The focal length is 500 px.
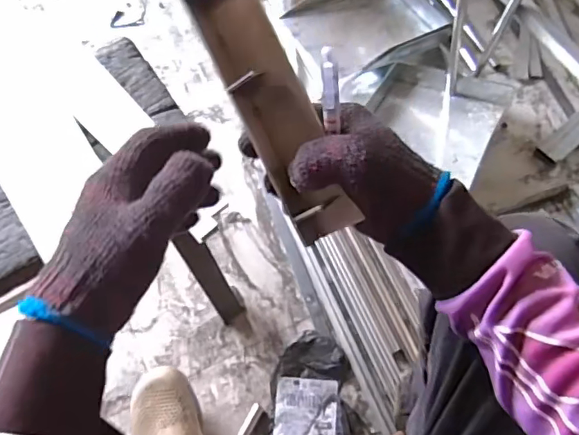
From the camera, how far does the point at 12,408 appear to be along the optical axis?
27.1 cm

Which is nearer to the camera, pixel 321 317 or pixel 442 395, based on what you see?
pixel 442 395

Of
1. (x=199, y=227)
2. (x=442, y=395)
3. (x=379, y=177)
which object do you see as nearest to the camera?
(x=379, y=177)

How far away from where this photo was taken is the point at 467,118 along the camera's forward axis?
1012 millimetres

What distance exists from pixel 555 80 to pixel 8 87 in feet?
3.971

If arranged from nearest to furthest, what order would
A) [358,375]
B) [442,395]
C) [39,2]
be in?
[442,395]
[358,375]
[39,2]

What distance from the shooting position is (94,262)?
0.289 metres

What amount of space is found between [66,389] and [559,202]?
92.0 centimetres

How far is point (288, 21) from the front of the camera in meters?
1.146

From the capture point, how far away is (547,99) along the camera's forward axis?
1.056 meters

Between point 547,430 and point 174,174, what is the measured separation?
10.90 inches

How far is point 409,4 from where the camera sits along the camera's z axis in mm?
1192

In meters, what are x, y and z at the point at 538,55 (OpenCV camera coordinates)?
(0.550, -0.358, 1.093)

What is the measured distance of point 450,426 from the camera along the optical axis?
414 millimetres

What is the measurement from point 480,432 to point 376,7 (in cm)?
104.6

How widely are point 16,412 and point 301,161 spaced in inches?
8.40

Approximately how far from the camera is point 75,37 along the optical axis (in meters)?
1.175

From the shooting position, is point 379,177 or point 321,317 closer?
point 379,177

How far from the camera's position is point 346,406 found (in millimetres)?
828

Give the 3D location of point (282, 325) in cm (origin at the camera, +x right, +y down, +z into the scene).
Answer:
(-1.2, 18.7, 89.2)

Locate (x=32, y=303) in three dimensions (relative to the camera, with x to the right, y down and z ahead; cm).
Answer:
(-14.7, 4.9, 29.2)

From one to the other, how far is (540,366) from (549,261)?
70 mm

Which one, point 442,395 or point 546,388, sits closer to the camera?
point 546,388
